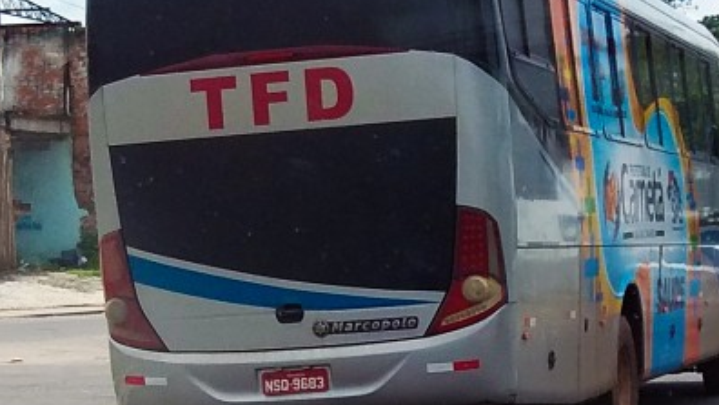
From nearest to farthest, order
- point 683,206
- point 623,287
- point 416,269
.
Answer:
point 416,269, point 623,287, point 683,206

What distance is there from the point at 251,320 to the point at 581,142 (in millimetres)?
2883

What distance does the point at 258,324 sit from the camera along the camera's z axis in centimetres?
995

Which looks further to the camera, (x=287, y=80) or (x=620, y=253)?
(x=620, y=253)

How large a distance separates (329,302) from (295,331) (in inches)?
10.5

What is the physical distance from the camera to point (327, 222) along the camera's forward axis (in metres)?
9.91

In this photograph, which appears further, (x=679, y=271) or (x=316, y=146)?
(x=679, y=271)

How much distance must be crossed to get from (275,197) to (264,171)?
0.16 metres

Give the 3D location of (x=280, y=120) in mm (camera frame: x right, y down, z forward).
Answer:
(-466, -483, 9913)

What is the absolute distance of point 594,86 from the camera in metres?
12.1

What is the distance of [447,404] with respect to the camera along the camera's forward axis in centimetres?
968

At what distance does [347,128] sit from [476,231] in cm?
97

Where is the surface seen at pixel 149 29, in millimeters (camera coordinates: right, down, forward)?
(-1280, -1053, 10267)

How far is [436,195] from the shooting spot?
384 inches

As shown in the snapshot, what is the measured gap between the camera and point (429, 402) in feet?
31.8

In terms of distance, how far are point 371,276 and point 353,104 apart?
1016 millimetres

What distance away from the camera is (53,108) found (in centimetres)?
4392

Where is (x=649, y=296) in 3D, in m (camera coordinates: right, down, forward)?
(2.28, 0.74, 13.13)

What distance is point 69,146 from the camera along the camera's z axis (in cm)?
4424

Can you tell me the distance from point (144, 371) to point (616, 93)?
4.52 m

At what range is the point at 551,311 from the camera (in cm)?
1050

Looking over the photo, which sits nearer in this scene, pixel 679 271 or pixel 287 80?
pixel 287 80

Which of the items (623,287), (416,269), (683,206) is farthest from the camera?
(683,206)
